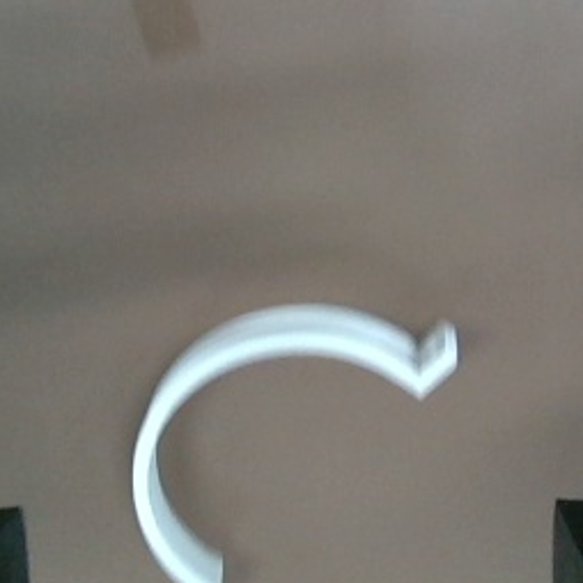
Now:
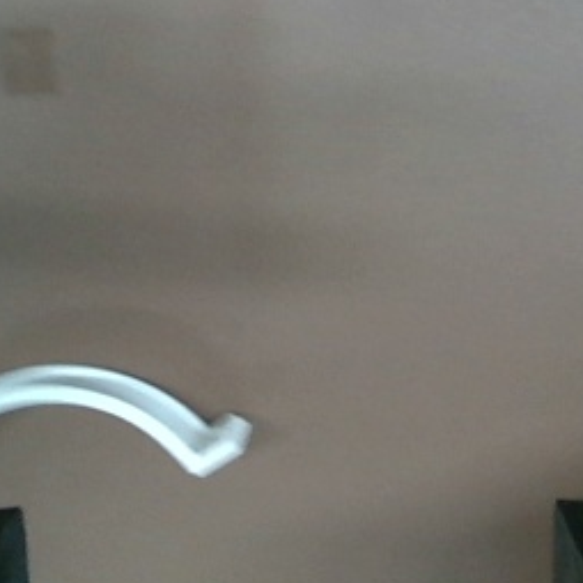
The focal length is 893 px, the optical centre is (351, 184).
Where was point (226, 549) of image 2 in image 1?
[455, 458]
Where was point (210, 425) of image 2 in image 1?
[419, 344]
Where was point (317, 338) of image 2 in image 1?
[509, 233]
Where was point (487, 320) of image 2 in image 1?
out of view
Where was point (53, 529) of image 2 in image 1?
[286, 473]
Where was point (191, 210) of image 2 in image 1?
[360, 133]
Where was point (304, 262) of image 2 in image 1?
[482, 160]
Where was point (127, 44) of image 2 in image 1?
out of view
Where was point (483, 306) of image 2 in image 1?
out of view
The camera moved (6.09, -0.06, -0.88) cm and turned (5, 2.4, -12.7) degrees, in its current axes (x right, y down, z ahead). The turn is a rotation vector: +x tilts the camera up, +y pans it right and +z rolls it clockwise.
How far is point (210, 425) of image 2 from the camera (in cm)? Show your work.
Same point in image 1: (419, 344)
Lens distortion: small
Without the rotation = (419, 344) rotated by (-5, -2.4, 12.7) degrees = (337, 432)
Disparity in x = 337 - 210 = 127 px
Pixels from centre = 337 - 351 = -14 px
Depth = (focal length * move right - pixels from centre * move ahead) / disparity = (893 * 6.09 - (-14) * (-0.88)) / 127 = (5438.37 - 12.32) / 127 = 5426.05 / 127 = 42.7 cm
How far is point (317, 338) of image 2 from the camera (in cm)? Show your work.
Same point in image 1: (509, 233)
Lens distortion: small
Without the rotation = (509, 233) rotated by (-5, -2.4, 12.7) degrees = (449, 340)
Disparity in x = 449 - 317 = 132 px
Pixels from centre = 449 - 351 = 98 px
Depth = (focal length * move right - pixels from centre * move ahead) / disparity = (893 * 6.09 - 98 * (-0.88)) / 132 = (5438.37 - (-86.24)) / 132 = 5524.61 / 132 = 41.9 cm
